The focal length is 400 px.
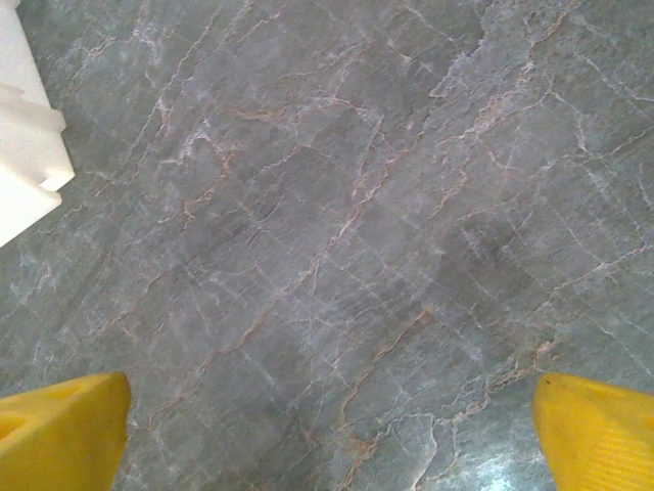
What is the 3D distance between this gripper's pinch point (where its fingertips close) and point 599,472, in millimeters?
53

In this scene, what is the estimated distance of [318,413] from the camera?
6.94 inches

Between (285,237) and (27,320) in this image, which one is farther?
(27,320)

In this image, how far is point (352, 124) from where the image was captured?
17.2 cm

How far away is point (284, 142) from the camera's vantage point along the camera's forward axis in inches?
7.22

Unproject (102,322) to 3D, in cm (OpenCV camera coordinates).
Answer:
(-12.8, 4.5, 22.3)

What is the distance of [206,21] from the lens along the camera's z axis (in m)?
0.199

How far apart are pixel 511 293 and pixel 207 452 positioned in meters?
0.162

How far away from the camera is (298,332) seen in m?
0.180

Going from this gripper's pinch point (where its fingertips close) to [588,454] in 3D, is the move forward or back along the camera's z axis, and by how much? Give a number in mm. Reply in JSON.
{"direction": "back", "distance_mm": 18}

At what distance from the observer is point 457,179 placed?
0.514 ft

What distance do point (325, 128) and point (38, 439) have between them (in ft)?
0.477

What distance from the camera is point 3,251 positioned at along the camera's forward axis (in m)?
0.253

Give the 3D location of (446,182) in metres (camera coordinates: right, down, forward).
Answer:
(0.045, -0.024, 0.158)

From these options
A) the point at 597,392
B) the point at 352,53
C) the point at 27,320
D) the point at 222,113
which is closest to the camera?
the point at 597,392

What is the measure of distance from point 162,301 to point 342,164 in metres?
0.118

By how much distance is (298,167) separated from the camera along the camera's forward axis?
0.180m

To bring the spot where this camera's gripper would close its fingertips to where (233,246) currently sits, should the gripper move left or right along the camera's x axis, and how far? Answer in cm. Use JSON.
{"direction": "left", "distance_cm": 4.7}

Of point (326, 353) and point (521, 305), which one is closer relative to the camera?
point (521, 305)

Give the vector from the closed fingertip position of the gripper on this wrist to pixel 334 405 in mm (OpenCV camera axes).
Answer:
(1, 36, 80)

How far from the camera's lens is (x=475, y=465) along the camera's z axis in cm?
15.3

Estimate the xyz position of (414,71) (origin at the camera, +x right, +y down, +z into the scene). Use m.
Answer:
(0.034, -0.070, 0.163)

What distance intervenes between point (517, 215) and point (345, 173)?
0.231ft

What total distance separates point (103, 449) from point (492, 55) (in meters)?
0.173

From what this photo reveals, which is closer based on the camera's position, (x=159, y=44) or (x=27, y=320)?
(x=159, y=44)

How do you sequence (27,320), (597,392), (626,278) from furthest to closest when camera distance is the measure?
1. (27,320)
2. (626,278)
3. (597,392)
